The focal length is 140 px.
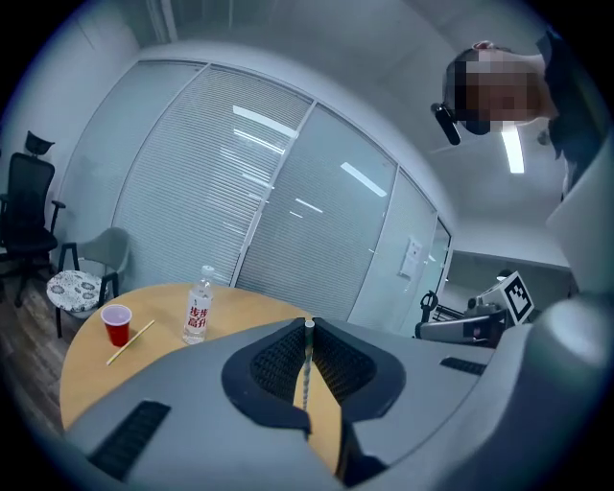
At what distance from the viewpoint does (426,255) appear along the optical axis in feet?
5.354

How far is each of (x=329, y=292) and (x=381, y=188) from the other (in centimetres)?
108.2

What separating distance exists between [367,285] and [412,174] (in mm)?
1410

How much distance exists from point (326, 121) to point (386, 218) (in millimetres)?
1042

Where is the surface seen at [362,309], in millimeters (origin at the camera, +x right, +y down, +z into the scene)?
(549, 623, 1316)

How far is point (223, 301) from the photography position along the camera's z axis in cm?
59.0

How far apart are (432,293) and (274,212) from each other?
146.5 cm

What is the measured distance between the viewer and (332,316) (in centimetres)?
120.8

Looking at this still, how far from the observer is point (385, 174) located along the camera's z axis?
49.46 inches

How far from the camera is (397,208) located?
1.347m

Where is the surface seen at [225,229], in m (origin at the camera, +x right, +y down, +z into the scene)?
(-0.523, -0.109, 0.868)

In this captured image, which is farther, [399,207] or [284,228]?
[399,207]

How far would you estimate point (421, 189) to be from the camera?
144.6 centimetres

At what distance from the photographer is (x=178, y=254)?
771mm

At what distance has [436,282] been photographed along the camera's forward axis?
1902 millimetres

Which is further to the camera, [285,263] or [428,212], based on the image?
[428,212]

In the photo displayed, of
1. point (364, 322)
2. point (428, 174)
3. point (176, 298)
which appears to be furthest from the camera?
point (428, 174)
